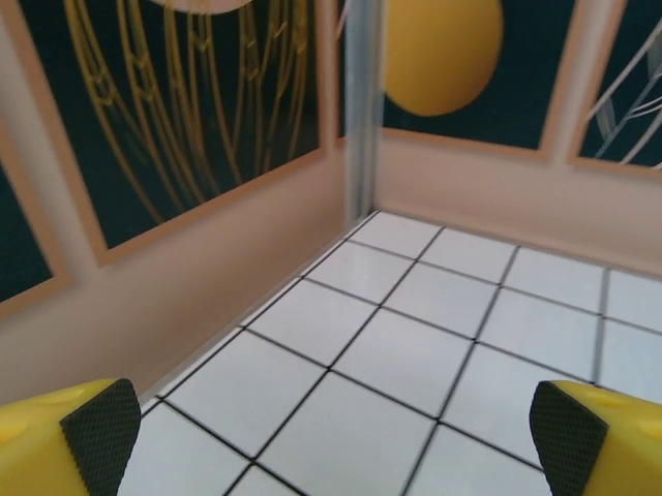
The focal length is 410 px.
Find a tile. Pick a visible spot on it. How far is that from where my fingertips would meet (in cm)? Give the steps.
Where the fingertips would meet: at (335, 399), depth: about 9.4 cm
Tile: at (350, 441), depth: about 29.9 cm
Ahead = object depth - fingertip depth = 29.9 - 9.4 = 20.5 cm
Right of the fingertips: about 1.4 cm
Down from the fingertips: about 10.6 cm
Distance = sqrt(ahead^2 + right^2 + down^2) = sqrt(20.5^2 + 1.4^2 + 10.6^2) = 23.1 cm
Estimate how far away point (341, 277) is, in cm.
47.5
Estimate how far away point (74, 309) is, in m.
0.308
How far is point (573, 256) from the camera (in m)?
0.505
